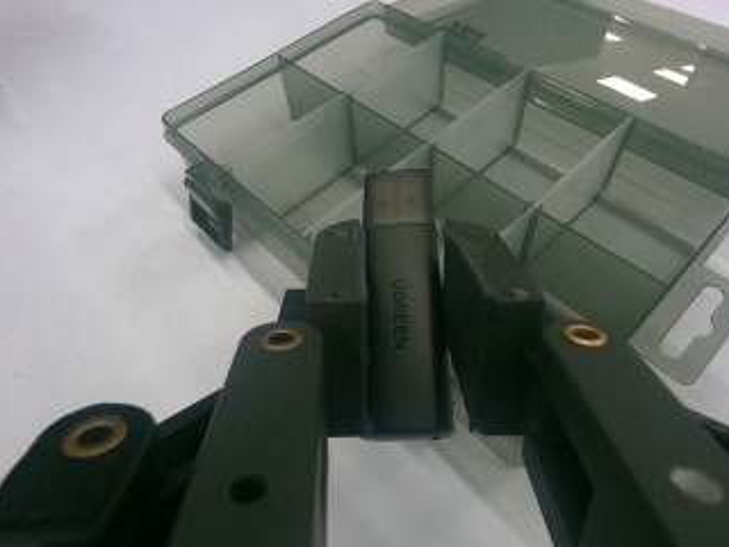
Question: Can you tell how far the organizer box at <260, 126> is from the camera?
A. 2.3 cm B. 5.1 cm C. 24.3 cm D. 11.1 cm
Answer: C.

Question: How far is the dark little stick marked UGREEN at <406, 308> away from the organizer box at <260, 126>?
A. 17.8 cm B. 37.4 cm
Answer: A.

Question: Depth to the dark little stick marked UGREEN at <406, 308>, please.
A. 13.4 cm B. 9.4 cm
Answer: B.

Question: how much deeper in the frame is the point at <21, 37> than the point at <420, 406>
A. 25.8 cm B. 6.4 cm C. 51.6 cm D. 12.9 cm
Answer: A.

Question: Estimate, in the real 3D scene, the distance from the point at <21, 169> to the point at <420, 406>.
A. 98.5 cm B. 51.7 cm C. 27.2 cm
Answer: C.

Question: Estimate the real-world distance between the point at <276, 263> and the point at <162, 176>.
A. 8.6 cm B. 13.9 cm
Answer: A.

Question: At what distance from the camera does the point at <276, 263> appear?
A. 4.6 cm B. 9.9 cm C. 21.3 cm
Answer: C.

